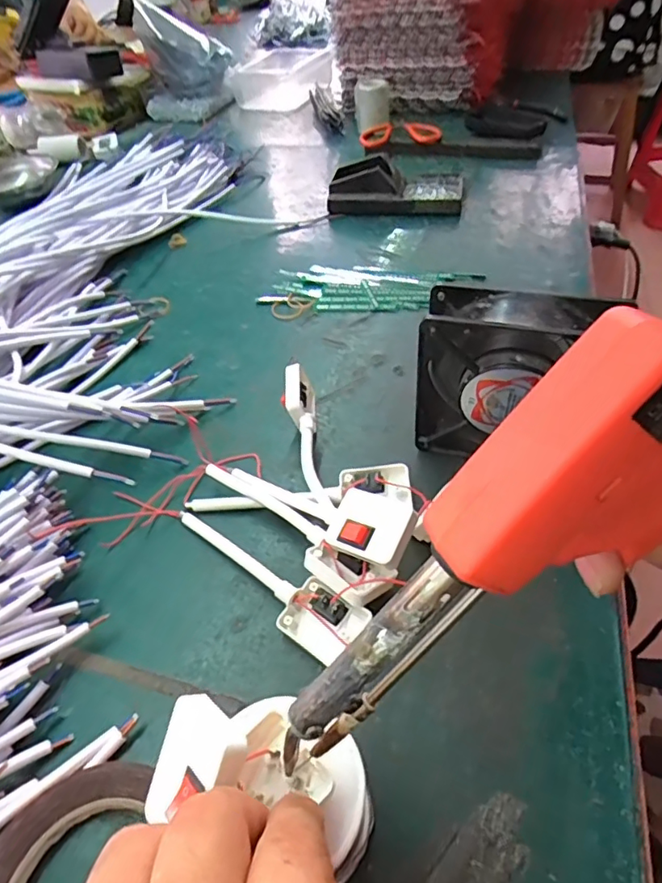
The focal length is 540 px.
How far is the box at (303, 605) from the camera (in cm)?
33.8
